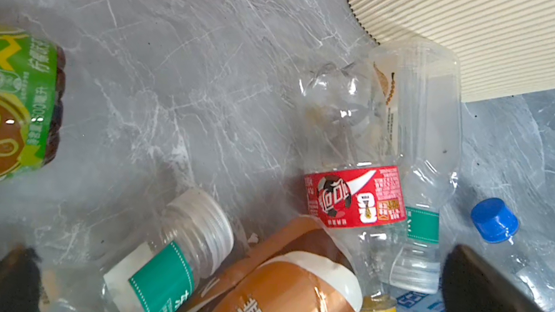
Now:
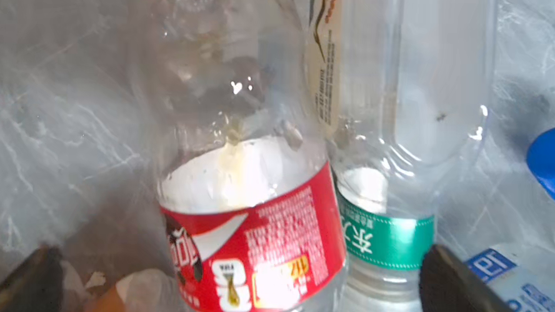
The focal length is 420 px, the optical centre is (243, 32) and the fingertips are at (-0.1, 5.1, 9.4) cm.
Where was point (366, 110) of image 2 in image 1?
[410, 146]
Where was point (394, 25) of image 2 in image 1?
[420, 109]
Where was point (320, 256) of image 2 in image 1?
[400, 204]
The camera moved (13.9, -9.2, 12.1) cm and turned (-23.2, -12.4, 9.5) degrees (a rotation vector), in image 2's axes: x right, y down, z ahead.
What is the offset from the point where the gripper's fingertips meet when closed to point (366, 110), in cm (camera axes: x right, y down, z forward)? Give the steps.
In image 1: (410, 146)
Lens distortion: small
Without the rotation = (410, 146) rotated by (23.2, 12.4, -9.5) degrees = (529, -64)
Shift in y = -64 - 110 = -174 px
Pixels from centre = -64 - 32 = -96 px
Depth = (focal length * move down - pixels from centre * move ahead) / shift = (420 * (-9.2) - (-96) * 12.1) / (-174) = (-3864 - (-1161.6)) / (-174) = -2702.4 / (-174) = 15.5 cm
Right of the camera ≈ 4.6 cm
Down from the camera ≈ 2.7 cm
Offset = (right, down, depth) - fingertips = (4.6, 2.7, 15.5) - (-0.1, 5.1, 9.4) = (4.7, -2.4, 6.1) cm
Would the fingertips close on that exact spot? no
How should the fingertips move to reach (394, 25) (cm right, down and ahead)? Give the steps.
In image 1: (420, 109)
Lens distortion: small
Without the rotation = (420, 109) rotated by (23.2, 12.4, -9.5) degrees = (544, -109)
Shift in x = 544 - 394 = 150 px
Pixels from centre = 544 - 243 = 301 px
Depth = (focal length * move right - pixels from centre * move ahead) / shift = (420 * 13.9 - 301 * 12.1) / 150 = (5838 - 3642.1) / 150 = 2195.9 / 150 = 14.6 cm
Right of the camera = (x - centre x) * depth / focal length = (394 - 243) * 14.6 / 420 = 5.2 cm
Down from the camera = (y - centre y) * depth / focal length = (25 - 32) * 14.6 / 420 = -0.2 cm
Offset = (right, down, depth) - fingertips = (5.2, -0.2, 14.6) - (-0.1, 5.1, 9.4) = (5.3, -5.3, 5.2) cm
Would the fingertips close on that exact spot? no
